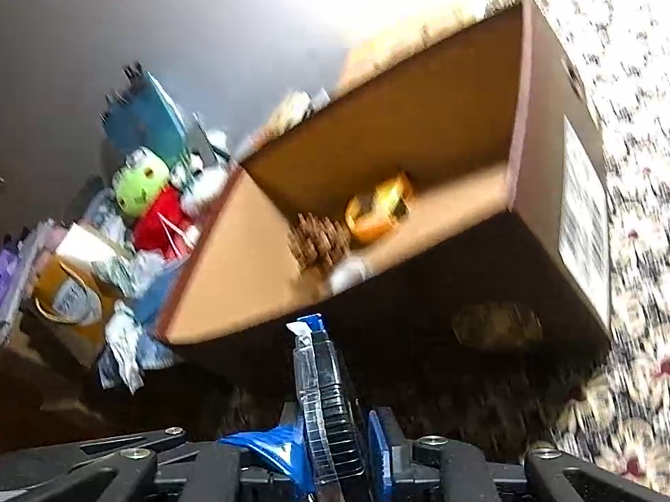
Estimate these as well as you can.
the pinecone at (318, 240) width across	54 mm
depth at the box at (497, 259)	197 mm
